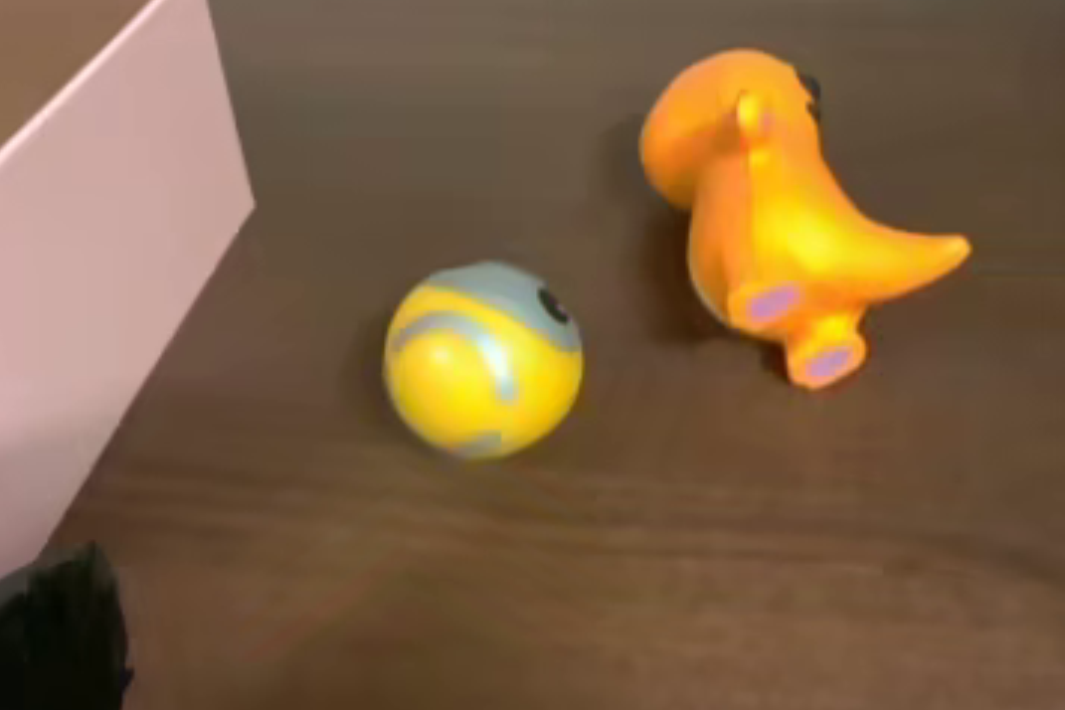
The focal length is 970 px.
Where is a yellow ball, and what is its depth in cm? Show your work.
Pixel: (481, 338)
Endpoints: (386, 360), (580, 360)
Apparent size = 580 - 386 = 194 px
Real size ~ 5.7 cm
Distance = focal length * real size / apparent size = 970 * 5.7 / 194 = 28.5 cm
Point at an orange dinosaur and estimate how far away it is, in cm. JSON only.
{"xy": [792, 258], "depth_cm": 30.7}
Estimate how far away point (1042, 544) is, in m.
0.28
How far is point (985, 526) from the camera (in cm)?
28.3
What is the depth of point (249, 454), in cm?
29.7
